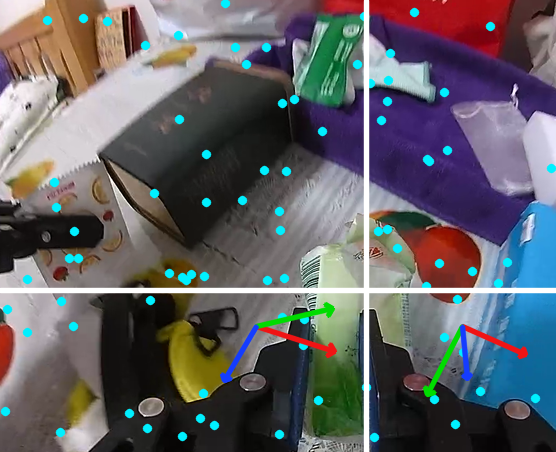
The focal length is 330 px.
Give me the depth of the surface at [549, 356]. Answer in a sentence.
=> It's 88 mm away.
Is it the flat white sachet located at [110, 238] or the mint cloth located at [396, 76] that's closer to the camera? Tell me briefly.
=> Looks like the flat white sachet.
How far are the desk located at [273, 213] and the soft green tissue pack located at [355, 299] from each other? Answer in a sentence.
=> I'd say 117 mm.
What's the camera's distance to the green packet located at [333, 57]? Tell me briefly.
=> Approximately 273 mm.
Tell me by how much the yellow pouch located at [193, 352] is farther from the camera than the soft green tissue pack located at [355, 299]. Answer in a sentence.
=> My estimate is 35 mm.
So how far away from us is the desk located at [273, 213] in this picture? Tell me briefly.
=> About 220 mm from the camera.
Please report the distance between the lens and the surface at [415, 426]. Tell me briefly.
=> Roughly 60 mm from the viewpoint.
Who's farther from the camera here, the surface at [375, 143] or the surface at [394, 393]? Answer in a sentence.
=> It would be the surface at [375, 143].
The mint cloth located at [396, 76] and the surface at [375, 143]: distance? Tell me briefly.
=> 118 mm
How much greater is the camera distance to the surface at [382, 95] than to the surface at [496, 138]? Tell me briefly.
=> 53 mm more distance.
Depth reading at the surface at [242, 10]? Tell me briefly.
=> Looks like 353 mm.
